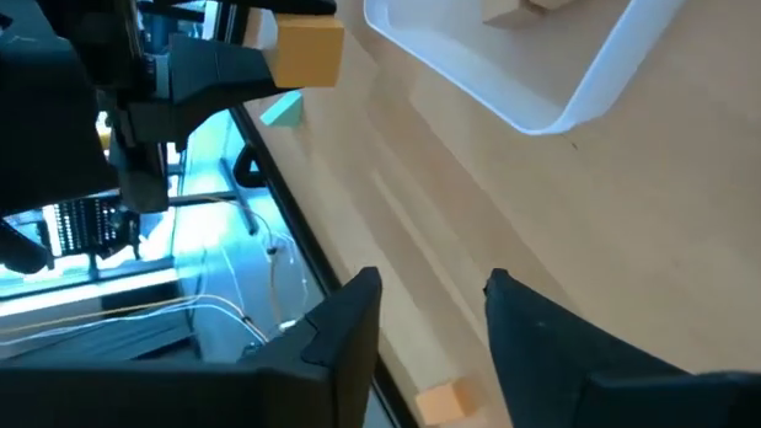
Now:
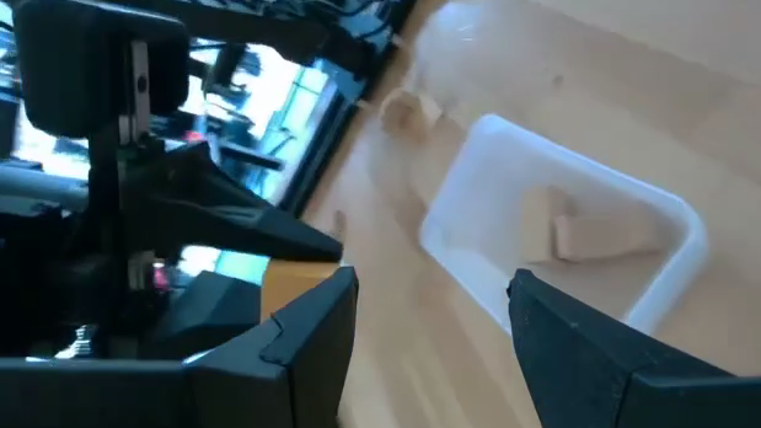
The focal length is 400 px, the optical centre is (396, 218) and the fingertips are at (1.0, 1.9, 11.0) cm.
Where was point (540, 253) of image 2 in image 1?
[507, 2]
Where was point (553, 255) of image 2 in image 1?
out of view
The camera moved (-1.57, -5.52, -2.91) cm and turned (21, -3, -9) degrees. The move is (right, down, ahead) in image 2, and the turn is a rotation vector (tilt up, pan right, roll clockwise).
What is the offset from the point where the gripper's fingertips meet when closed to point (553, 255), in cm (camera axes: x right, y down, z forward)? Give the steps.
Same point in image 1: out of view, so can't triangulate
Estimated depth: about 30.5 cm
Right of the camera = (x - centre x) * depth / focal length = (553 - 396) * 30.5 / 400 = 12.0 cm
Down from the camera = (y - centre y) * depth / focal length = (255 - 218) * 30.5 / 400 = 2.8 cm
From the fingertips = (right, down, depth) - fingertips = (12.0, 2.8, 30.5) - (1.0, 1.9, 11.0) = (11.0, 0.9, 19.5) cm
Is that point where the fingertips would close? no
